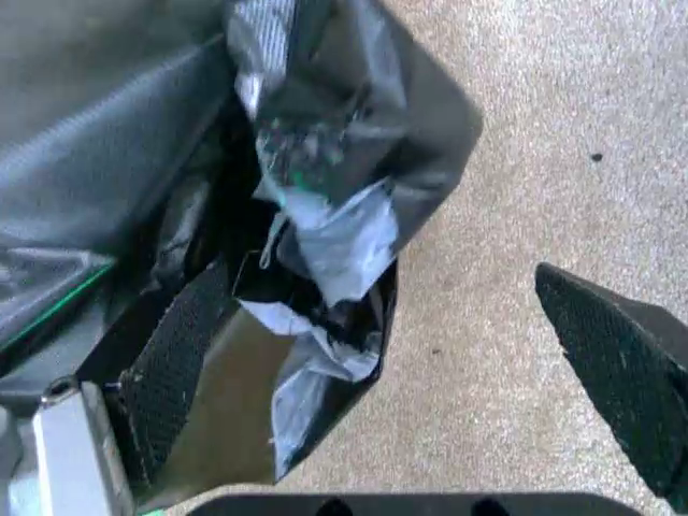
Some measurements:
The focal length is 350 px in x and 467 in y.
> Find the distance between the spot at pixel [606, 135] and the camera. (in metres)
About 0.283 m
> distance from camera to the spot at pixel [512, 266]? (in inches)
About 12.0 in
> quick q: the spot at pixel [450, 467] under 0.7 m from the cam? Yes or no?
Yes
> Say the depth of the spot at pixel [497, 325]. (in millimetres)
About 305 mm
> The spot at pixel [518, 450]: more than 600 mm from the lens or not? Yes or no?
No
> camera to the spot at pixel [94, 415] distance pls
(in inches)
About 2.5 in
